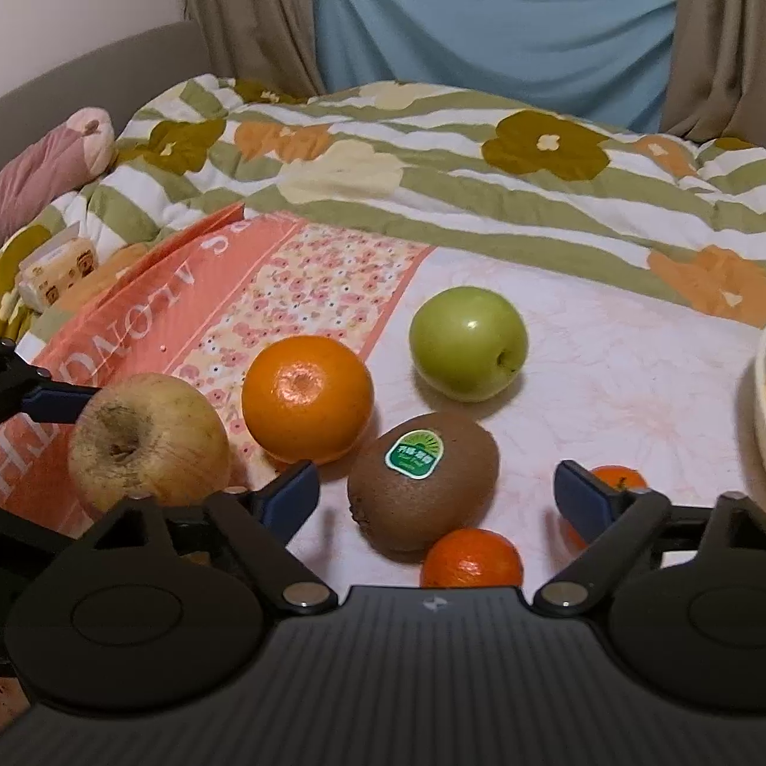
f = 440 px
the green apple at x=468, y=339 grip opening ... 5.5 centimetres.
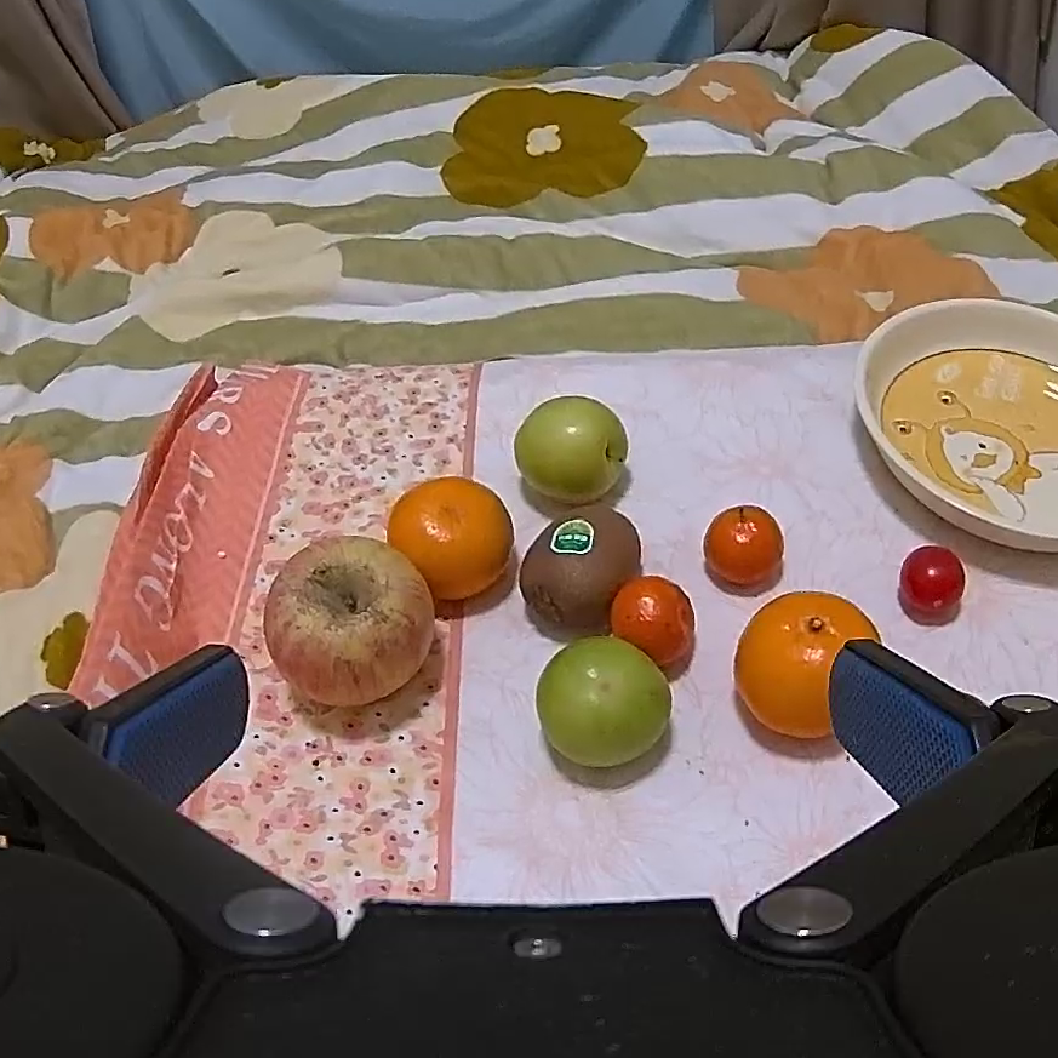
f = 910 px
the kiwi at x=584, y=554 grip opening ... 4.3 centimetres.
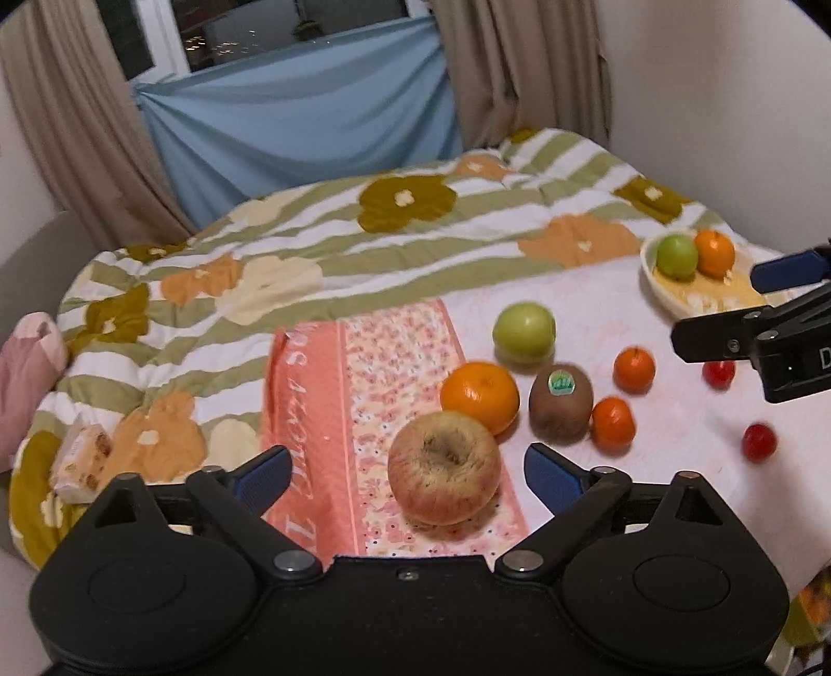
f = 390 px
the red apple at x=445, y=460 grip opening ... 6.9 centimetres.
